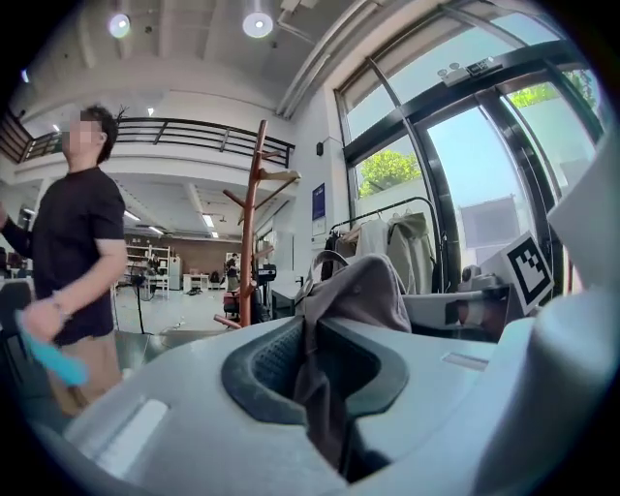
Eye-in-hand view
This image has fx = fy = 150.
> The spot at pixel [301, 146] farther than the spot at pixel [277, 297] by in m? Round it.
0.6
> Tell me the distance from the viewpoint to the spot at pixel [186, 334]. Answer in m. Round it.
1.8
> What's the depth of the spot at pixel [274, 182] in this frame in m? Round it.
2.4
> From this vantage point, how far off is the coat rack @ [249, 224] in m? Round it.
0.4
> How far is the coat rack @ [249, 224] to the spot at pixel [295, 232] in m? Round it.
2.1
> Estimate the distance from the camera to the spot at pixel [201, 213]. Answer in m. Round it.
3.3
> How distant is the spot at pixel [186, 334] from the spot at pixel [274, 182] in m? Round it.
3.1
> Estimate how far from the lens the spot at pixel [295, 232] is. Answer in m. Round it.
2.5
